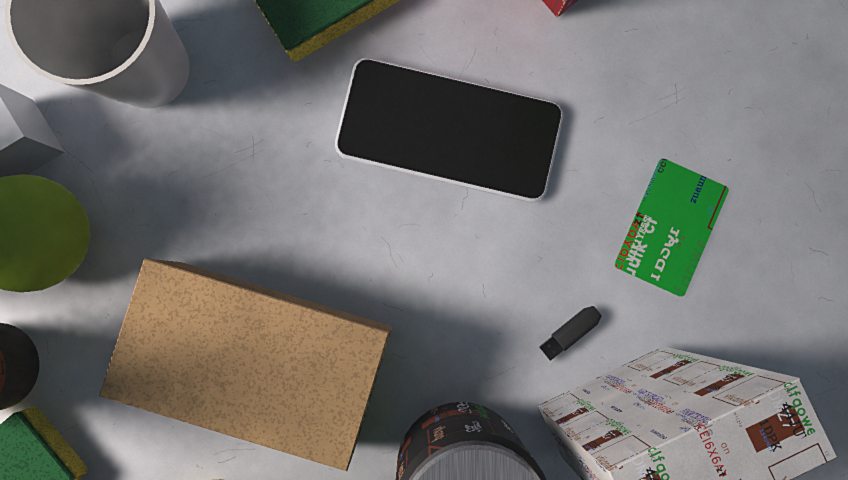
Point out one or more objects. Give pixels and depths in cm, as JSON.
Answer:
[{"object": "cup", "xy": [102, 47], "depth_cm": 49.3}]

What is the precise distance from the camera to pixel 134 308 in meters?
0.43

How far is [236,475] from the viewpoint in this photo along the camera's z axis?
0.49m

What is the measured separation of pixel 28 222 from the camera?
43.2 centimetres

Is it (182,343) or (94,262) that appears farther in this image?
(94,262)

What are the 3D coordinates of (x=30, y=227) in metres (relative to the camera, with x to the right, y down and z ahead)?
(-0.239, -0.008, 0.432)

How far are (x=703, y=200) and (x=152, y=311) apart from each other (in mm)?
377

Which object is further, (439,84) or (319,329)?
(439,84)

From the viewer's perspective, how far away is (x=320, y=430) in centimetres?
42.3

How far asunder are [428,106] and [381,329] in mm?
165

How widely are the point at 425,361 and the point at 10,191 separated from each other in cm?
28.5

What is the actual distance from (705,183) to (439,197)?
190 mm

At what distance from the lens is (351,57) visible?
1.673 ft

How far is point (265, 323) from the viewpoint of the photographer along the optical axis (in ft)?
1.40

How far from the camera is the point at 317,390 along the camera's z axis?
0.42 meters

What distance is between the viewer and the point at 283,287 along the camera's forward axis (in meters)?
0.50

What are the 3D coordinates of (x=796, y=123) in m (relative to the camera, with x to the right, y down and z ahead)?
(0.268, -0.084, 0.512)

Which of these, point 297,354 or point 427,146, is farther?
point 427,146
